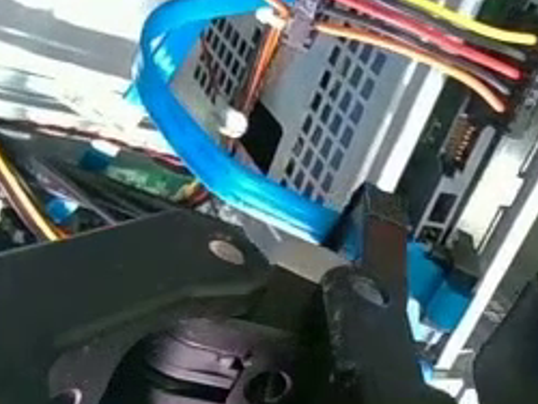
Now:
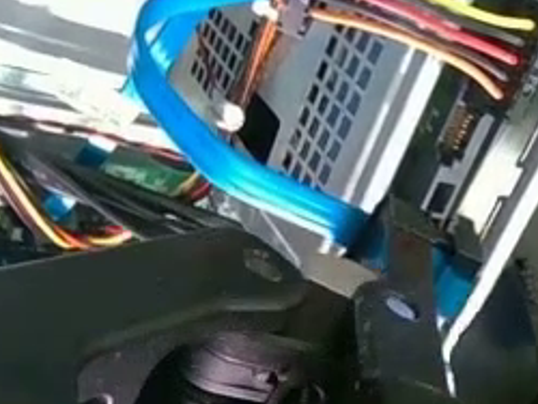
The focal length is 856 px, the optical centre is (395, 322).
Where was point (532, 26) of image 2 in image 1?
[535, 41]
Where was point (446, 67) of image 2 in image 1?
[449, 80]
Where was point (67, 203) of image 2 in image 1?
[70, 206]
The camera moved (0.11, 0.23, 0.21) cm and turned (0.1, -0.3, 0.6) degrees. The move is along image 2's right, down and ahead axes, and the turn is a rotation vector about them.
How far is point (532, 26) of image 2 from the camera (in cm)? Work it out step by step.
Match in image 1: (535, 41)
Lens distortion: small
With the camera's turn undone = (535, 41) rotated by (-0.1, 0.3, -0.6) degrees = (537, 41)
Disparity in y = 41 - 26 = 15 px
Pixels from centre = 41 - 322 = -281 px
Depth = (focal length × move down - pixels from centre × move ahead) / disparity = (856 × 0.23 - (-281) × 0.21) / 15 = (196.88 - (-59.01)) / 15 = 255.89 / 15 = 17.1 cm
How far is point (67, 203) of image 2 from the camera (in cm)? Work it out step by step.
Match in image 1: (70, 206)
Lens distortion: small
With the camera's turn undone = (70, 206) rotated by (-0.1, 0.3, -0.6) degrees = (74, 211)
Disparity in y = 211 - 203 = 8 px, too small to triangulate
Depth ≈ 26.5 cm
